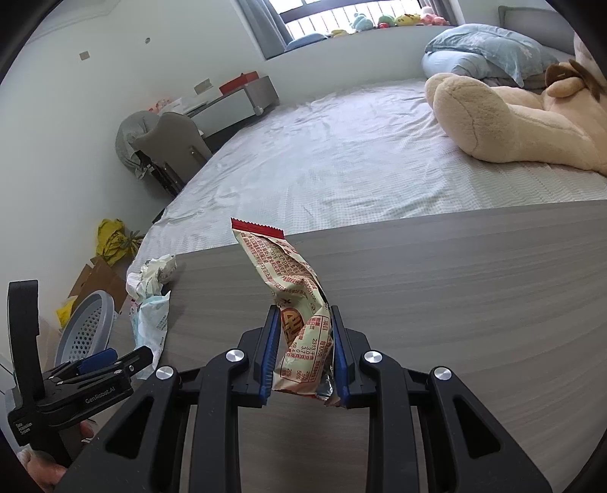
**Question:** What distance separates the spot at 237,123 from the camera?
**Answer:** 47.9 in or so.

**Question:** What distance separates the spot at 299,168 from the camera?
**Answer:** 22.6 in or so.

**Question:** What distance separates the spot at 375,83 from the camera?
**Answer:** 45.1 in or so.

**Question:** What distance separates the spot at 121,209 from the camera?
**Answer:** 49.0 in or so.

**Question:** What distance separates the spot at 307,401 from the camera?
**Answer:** 5.3 in or so.

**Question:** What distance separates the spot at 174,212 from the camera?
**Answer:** 28.1 in or so.

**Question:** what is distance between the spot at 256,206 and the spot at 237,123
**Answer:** Close to 40.2 in.

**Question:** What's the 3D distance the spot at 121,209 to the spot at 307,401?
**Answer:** My estimate is 68.6 in.

